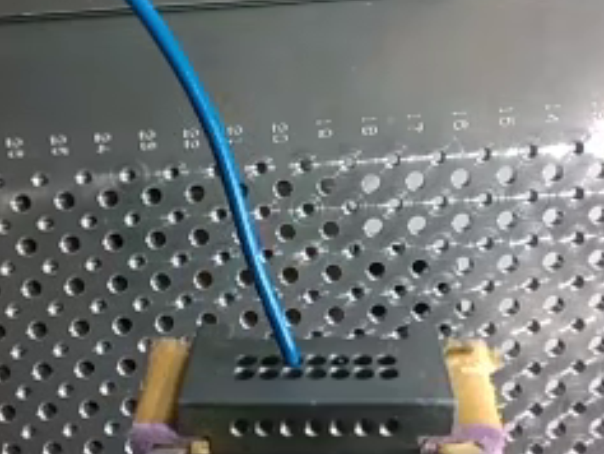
In the real scene, the dark grey connector at (314, 391) and the spot at (220, 75) are separated by 248 millimetres, point to point.
From the viewpoint of this photo, the dark grey connector at (314, 391) is 115 millimetres away.
The spot at (360, 154) sits 344 millimetres from the camera.
The depth of the spot at (600, 54) is 333 millimetres.
The camera is separated from the spot at (42, 156) by 351 millimetres.
The spot at (493, 190) is at a depth of 343 millimetres.
Measured from the camera, the spot at (100, 292) is 358 millimetres away.
